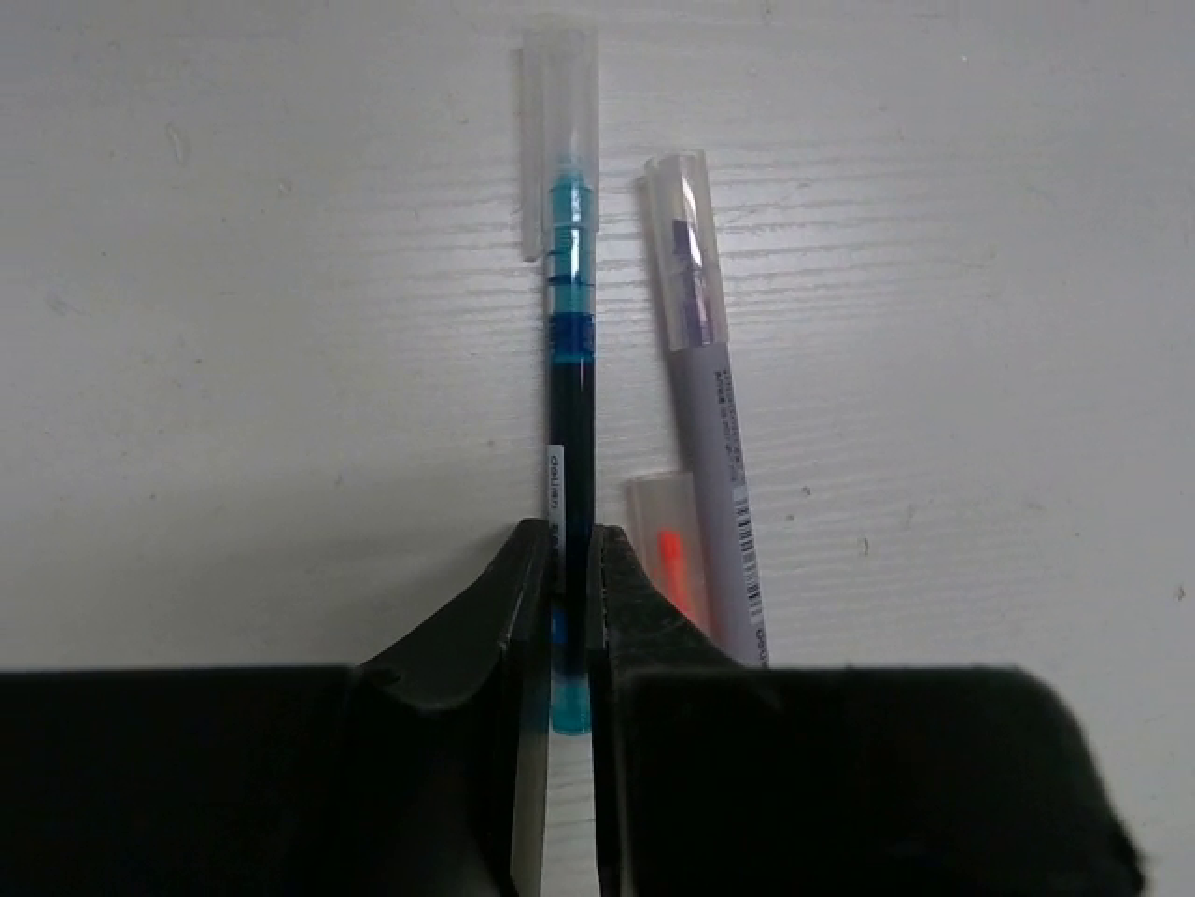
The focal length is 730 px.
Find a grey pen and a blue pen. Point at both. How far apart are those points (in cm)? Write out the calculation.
Grey pen: pixel (678, 185), depth ≈ 15.2 cm
Blue pen: pixel (557, 51), depth ≈ 14.8 cm
Difference in the image plane ≈ 3.6 cm
Depth difference = 15.2 - 14.8 = 0.4 cm
Straight-line distance = √(difference in the image plane² + depth difference²) = √(3.6² + 0.4²) = 3.6 cm
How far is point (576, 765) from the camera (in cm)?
15.6
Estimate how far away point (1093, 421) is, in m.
0.169
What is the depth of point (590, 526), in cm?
14.8
